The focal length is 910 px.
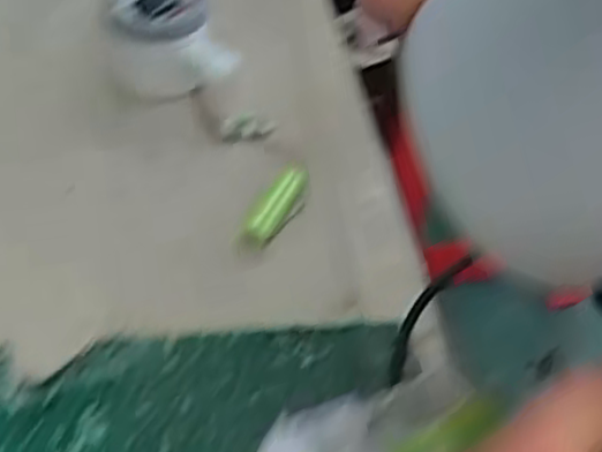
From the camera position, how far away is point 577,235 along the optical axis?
0.458 ft

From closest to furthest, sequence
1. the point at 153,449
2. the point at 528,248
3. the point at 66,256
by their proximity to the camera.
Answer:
the point at 528,248 → the point at 153,449 → the point at 66,256

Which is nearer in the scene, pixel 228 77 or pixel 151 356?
pixel 151 356

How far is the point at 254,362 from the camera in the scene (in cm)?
40.0

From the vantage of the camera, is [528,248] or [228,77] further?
[228,77]

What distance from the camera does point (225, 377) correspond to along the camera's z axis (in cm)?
39.6

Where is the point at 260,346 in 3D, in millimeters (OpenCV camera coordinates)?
(-18, 53, 404)

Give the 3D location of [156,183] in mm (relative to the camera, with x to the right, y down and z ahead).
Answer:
(-76, -22, 478)

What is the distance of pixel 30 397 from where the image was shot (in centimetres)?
37.9

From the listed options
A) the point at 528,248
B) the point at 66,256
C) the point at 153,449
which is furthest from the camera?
the point at 66,256

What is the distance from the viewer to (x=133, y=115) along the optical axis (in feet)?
1.69

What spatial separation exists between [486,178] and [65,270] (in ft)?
1.24

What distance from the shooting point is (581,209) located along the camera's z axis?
13.8 cm

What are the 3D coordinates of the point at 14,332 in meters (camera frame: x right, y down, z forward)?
(-0.154, 0.058, 0.489)

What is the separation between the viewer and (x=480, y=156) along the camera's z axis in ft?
0.45

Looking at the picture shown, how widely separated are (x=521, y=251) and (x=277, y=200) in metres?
0.32

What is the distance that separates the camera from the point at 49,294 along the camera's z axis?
48.4cm

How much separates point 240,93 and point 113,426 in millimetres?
205

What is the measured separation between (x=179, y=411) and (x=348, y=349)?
0.08 metres

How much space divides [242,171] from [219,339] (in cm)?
12.5

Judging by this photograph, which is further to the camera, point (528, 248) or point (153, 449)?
point (153, 449)

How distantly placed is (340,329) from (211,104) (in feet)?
0.50

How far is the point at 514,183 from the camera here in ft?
0.45
